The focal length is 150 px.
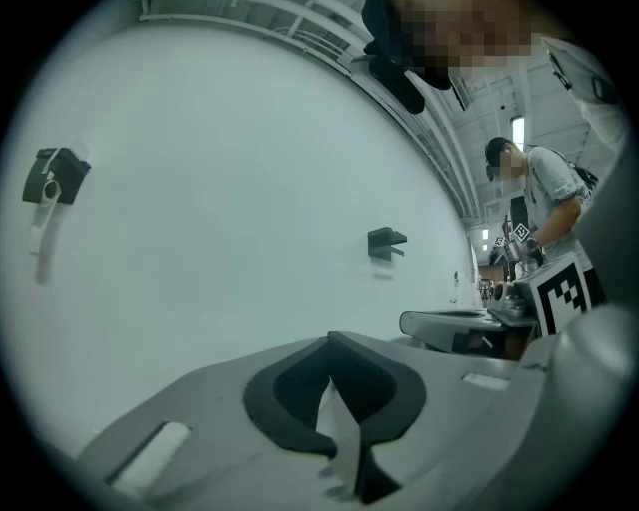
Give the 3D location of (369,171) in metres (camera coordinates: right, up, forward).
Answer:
(0.252, 0.427, 0.686)

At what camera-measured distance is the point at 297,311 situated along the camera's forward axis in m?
0.387

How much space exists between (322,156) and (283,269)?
17.82 inches

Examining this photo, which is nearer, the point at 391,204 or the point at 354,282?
the point at 354,282

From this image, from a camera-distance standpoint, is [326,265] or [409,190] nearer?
[326,265]

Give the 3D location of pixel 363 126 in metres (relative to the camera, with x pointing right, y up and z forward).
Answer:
(0.280, 0.831, 0.773)

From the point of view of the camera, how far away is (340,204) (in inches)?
20.90

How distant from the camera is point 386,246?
53.0cm

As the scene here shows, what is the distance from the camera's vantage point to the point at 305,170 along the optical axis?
467mm

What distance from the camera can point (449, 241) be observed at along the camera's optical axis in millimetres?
1501

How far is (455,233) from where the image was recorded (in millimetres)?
1883

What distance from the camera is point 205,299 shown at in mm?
275

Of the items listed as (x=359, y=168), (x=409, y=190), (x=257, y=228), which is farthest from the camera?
(x=409, y=190)

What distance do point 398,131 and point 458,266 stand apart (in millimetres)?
1945

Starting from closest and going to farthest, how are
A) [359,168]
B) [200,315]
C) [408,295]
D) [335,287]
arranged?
[200,315] < [335,287] < [359,168] < [408,295]

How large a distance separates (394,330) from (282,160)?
81.6cm

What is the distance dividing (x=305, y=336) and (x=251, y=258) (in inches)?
9.94

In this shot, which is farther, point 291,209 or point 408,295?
point 408,295

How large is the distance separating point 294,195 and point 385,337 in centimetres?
65.5

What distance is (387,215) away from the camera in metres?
0.705

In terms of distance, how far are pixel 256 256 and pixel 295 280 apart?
11.9 centimetres

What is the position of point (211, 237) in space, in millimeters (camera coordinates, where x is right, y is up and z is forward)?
(-243, 40, 298)

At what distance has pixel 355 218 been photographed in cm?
56.4
